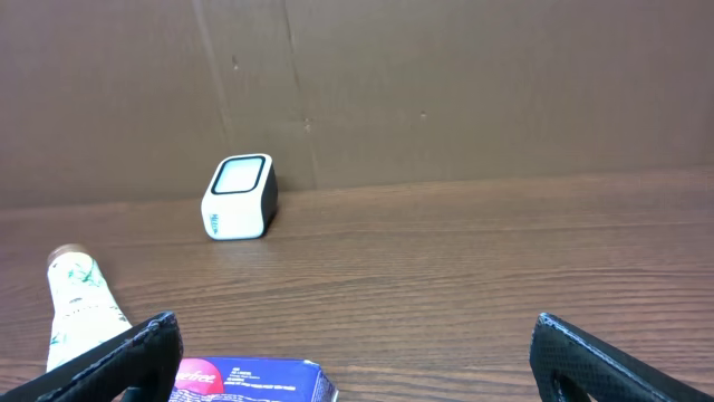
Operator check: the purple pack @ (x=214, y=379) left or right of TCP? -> left
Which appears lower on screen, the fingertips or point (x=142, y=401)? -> point (x=142, y=401)
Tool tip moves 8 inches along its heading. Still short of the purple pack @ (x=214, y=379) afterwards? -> no
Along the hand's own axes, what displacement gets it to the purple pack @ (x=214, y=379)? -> 3.6 inches left, then 5.2 inches down, then 3.6 inches forward
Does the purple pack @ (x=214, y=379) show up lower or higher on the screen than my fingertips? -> lower
